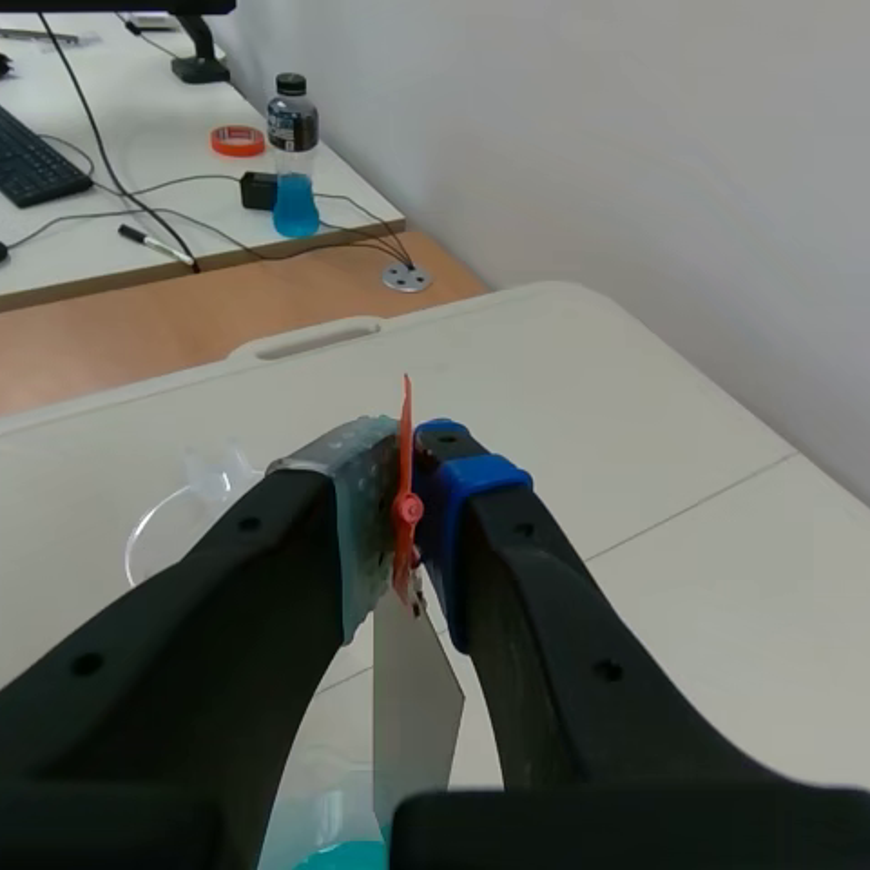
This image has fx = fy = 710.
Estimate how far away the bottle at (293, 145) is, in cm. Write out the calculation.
True span ≈ 22.8 cm
Opposite edges: (293, 73), (293, 236)
Span in pixels = 236 - 73 = 163 px
Distance from the camera = focal length * true span / span in pixels = 710 * 22.8 / 163 = 99.3 cm
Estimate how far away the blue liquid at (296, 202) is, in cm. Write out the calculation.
True span ≈ 9.1 cm
Opposite edges: (296, 174), (296, 236)
Span in pixels = 236 - 174 = 62 px
Distance from the camera = focal length * true span / span in pixels = 710 * 9.1 / 62 = 104.2 cm
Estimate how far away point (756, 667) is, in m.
0.40
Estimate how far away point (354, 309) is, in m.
0.97
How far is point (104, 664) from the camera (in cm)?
6.4
